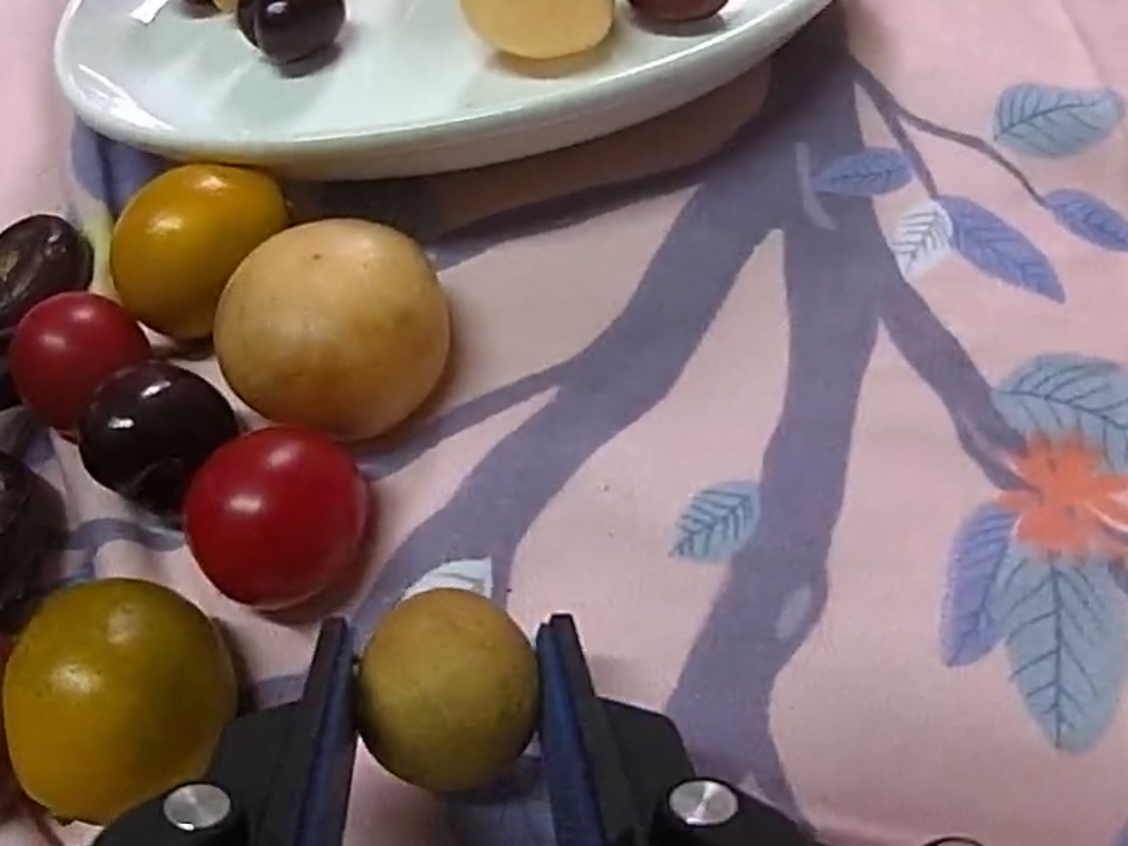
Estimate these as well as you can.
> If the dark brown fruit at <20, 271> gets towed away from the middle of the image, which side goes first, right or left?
Left.
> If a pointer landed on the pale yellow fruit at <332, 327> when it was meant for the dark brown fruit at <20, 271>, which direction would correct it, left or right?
Left.
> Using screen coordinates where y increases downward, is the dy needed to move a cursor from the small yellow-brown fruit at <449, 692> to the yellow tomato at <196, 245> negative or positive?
Negative.
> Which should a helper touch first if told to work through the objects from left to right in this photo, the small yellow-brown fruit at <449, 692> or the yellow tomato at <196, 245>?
The yellow tomato.
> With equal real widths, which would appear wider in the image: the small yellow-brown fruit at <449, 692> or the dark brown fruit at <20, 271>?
The small yellow-brown fruit.
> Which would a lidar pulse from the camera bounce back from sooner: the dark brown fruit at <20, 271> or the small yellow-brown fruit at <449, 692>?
The small yellow-brown fruit.
